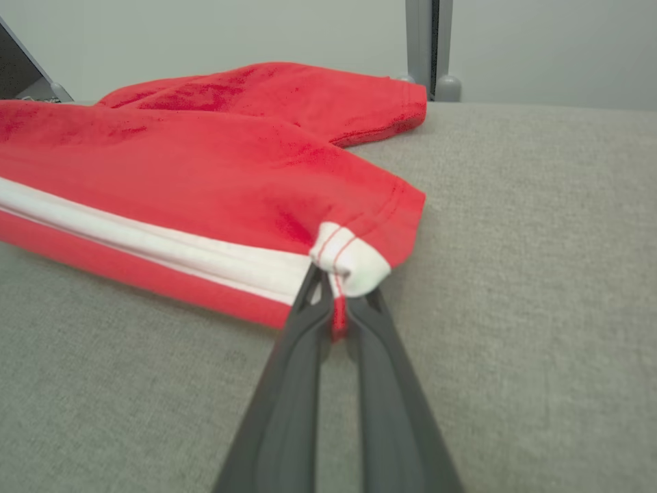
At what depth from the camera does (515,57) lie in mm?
441

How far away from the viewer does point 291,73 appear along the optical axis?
0.27 metres

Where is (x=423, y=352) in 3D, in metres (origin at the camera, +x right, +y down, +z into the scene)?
(0.040, 0.045, 0.140)

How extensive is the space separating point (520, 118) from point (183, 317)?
262mm

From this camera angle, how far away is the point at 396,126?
9.37 inches

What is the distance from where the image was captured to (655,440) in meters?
0.11

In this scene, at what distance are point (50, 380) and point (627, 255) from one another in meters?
0.29

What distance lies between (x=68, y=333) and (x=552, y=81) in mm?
596

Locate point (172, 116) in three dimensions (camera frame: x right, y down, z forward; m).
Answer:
(-0.110, -0.091, 0.236)

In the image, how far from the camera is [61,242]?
0.537 ft

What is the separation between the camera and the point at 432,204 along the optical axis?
0.19 m

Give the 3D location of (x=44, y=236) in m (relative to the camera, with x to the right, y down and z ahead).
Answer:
(-0.140, -0.005, 0.166)

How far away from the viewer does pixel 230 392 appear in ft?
0.48

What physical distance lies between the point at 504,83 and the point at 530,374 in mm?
487

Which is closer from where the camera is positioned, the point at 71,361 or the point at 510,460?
the point at 510,460

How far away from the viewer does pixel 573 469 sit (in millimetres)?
107

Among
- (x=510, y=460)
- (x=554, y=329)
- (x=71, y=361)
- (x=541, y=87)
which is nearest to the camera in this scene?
(x=510, y=460)

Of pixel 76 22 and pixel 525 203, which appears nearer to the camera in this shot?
pixel 525 203

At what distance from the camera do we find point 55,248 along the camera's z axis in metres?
0.17

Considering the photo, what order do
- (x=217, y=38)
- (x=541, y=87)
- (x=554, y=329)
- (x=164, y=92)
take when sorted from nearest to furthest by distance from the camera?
(x=554, y=329) < (x=164, y=92) < (x=541, y=87) < (x=217, y=38)

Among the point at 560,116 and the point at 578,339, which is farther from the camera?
the point at 560,116

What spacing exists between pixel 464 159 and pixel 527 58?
353 millimetres

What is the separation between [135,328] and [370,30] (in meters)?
0.51
